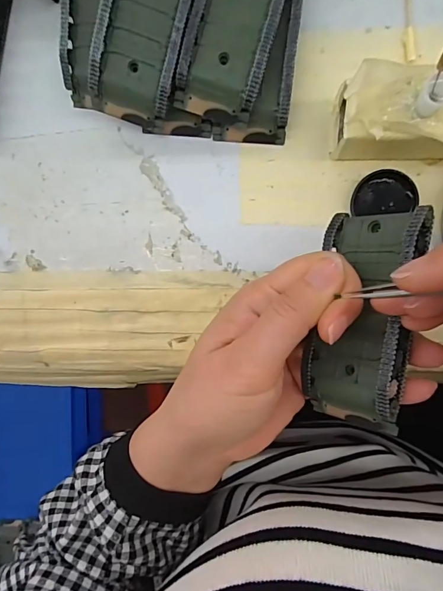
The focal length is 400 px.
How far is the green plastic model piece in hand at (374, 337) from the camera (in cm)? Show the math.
Opposite edges: (425, 205), (384, 430)
Real size ≈ 10.4 cm
Size in pixels = sqrt((425 - 384)^2 + (430 - 205)^2) = 229 px
Distance from the camera = focal length * real size / size in pixels = 400 * 10.4 / 229 = 18.2 cm
